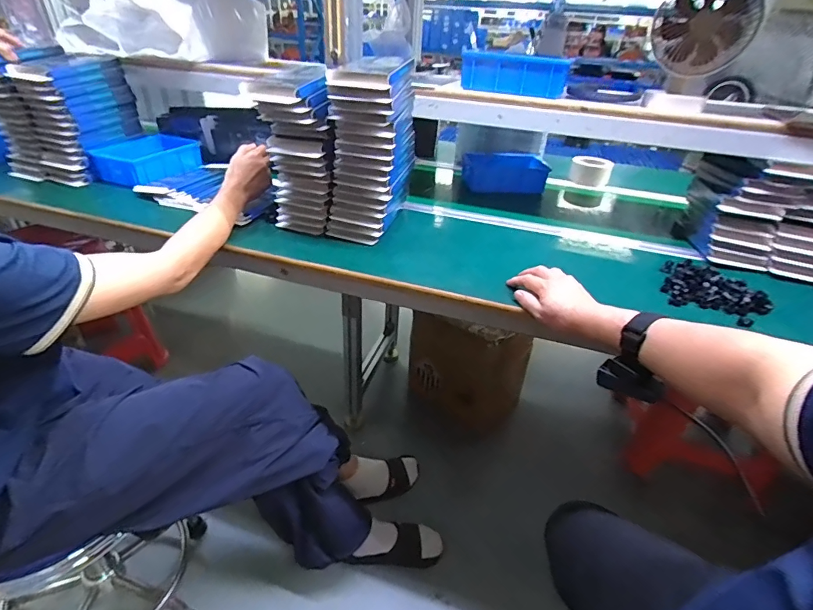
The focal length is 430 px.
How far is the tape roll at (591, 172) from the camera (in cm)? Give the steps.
Edge pixels: (569, 171), (611, 171)
Physical size ≈ 11.7 cm
Apparent size = 611 − 569 = 42 px
Depth = focal length × physical size ÷ apparent size = 430 × 11.7 ÷ 42 = 119.8 cm
